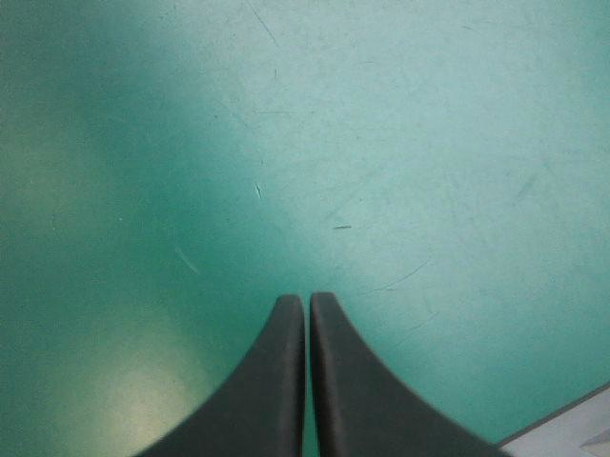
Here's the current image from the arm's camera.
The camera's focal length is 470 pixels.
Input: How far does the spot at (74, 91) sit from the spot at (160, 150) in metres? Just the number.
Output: 0.066
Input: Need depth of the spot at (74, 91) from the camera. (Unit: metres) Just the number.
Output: 0.284
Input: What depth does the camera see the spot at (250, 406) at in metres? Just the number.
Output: 0.071
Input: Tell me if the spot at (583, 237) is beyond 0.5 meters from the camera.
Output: no
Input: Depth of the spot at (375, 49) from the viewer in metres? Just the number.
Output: 0.278
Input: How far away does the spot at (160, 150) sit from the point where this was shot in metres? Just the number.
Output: 0.274
